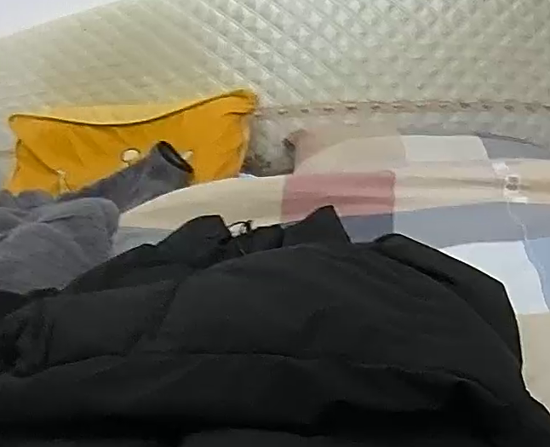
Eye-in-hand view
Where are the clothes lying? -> They are lying on a bed.
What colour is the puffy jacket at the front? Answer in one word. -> Black
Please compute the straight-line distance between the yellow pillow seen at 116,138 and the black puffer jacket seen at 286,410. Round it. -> 102 cm
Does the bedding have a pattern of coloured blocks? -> Yes, the bedding has a pattern of coloured blocks.
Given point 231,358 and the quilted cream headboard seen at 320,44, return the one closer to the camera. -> Point 231,358
